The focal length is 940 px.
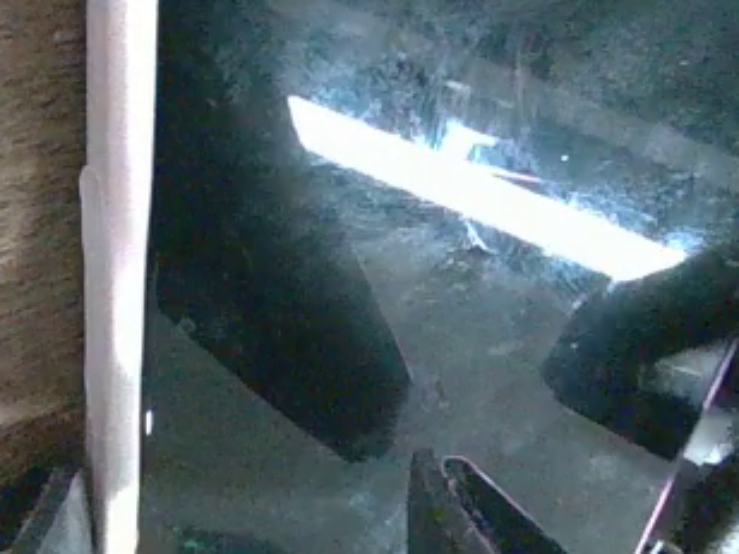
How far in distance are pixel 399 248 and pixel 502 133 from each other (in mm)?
15

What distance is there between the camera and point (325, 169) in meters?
0.084

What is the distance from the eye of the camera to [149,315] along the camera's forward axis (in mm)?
81

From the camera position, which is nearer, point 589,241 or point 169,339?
point 169,339

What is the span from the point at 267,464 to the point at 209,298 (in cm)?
2.3

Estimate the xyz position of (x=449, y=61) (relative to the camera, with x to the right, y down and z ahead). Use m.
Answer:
(0.007, -0.019, 0.085)

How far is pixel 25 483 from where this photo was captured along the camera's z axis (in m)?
0.085

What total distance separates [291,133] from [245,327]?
2.0 centimetres

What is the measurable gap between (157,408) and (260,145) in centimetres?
2.7

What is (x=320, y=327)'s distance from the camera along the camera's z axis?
0.093 metres

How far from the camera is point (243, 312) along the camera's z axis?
3.43 inches

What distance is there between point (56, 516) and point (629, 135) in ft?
0.221

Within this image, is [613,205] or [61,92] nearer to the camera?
[61,92]

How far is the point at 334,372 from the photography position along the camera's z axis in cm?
9.7

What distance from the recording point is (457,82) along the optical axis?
8.6 cm

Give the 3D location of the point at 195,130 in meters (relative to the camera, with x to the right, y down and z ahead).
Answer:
(-0.014, -0.012, 0.074)

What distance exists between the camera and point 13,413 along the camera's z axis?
0.085 metres

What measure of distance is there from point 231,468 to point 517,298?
3.5cm

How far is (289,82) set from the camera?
0.252ft

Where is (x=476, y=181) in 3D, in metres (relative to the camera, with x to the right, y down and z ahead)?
(0.010, -0.010, 0.094)
